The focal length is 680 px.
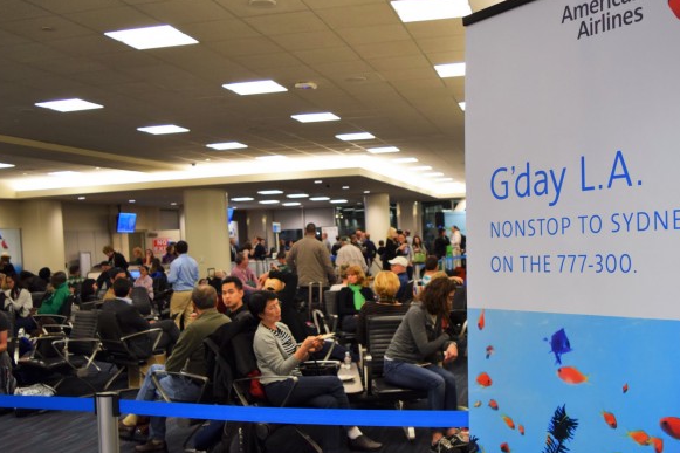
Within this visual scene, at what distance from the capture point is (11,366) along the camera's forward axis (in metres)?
7.21

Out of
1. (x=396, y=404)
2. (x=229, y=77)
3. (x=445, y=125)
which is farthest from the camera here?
(x=445, y=125)

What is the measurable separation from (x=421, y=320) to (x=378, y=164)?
1439 centimetres

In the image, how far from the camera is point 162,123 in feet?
37.4

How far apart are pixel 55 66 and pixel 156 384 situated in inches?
167

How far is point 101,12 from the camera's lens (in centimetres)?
594

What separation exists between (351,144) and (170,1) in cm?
925

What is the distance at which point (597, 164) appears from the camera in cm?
172

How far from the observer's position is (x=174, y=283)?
400 inches

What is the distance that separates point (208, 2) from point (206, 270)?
14.7m

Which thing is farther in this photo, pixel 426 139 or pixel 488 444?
pixel 426 139

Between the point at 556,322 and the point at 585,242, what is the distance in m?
0.24

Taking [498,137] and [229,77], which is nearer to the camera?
[498,137]

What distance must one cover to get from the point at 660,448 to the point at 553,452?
32cm

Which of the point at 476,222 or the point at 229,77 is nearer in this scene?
the point at 476,222

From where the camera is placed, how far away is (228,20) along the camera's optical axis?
625 cm

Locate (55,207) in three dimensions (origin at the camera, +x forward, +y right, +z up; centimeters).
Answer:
(2311, -951, 62)

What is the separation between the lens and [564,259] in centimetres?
181

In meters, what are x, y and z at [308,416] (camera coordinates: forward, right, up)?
(2.89, -0.13, -0.81)

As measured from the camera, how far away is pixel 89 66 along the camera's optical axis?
7.66 meters

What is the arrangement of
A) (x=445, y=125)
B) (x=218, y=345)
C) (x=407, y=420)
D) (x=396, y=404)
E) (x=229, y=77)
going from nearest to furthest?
1. (x=407, y=420)
2. (x=218, y=345)
3. (x=396, y=404)
4. (x=229, y=77)
5. (x=445, y=125)

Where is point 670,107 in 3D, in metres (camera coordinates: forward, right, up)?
(1.57, 0.78, 0.28)

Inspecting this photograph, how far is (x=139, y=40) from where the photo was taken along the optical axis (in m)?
6.79
